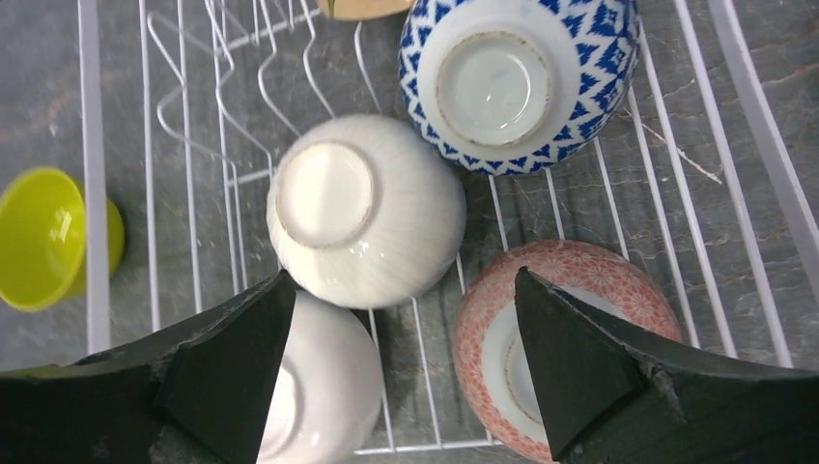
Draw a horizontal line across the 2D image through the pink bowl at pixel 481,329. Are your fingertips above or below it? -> above
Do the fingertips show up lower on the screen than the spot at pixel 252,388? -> no
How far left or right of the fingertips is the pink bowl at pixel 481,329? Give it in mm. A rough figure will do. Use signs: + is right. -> +36
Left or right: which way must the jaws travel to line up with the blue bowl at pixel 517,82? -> right
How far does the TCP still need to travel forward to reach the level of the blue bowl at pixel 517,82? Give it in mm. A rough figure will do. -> 70
